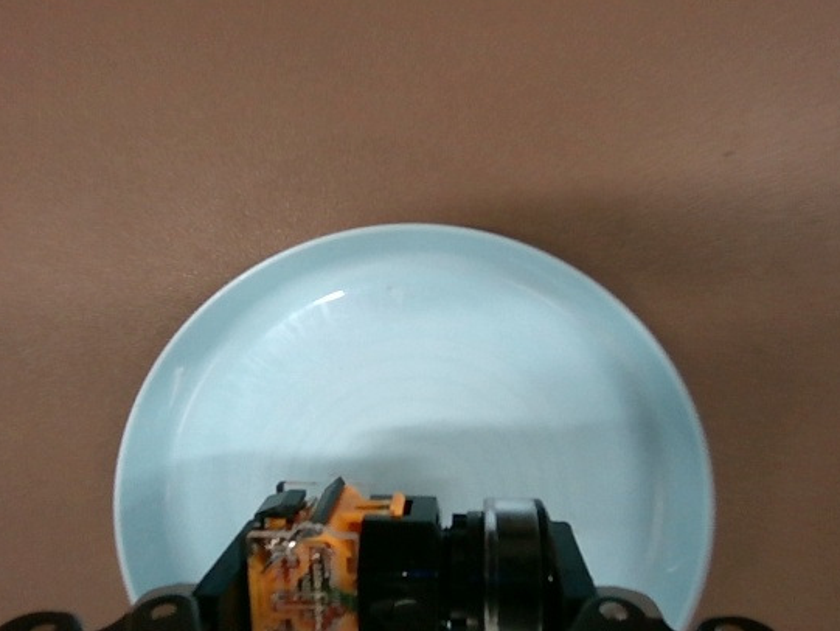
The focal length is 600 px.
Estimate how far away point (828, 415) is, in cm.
20.4
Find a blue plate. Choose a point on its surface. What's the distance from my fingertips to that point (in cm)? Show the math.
Where the fingertips would meet: at (406, 567), depth ~ 16.4 cm
Blue plate: at (444, 362), depth ~ 19.3 cm
Ahead = object depth - fingertip depth = 19.3 - 16.4 = 2.9 cm
Right of the fingertips ~ 1.0 cm
Down from the fingertips ~ -5.5 cm
Straight-line distance = sqrt(ahead**2 + right**2 + down**2) = sqrt(2.9**2 + 1.0**2 + (-5.5)**2) = 6.3 cm
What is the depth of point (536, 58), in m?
0.18
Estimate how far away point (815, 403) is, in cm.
20.3
